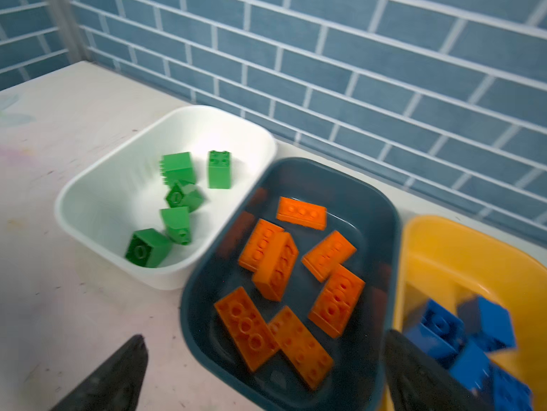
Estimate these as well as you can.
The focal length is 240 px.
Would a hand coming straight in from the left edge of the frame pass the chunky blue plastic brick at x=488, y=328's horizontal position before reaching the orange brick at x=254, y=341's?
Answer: No
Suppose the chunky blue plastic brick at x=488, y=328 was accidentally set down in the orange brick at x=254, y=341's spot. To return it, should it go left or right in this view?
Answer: Right
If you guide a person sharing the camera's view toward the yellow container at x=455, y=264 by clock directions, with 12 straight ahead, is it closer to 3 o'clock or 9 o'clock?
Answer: 3 o'clock
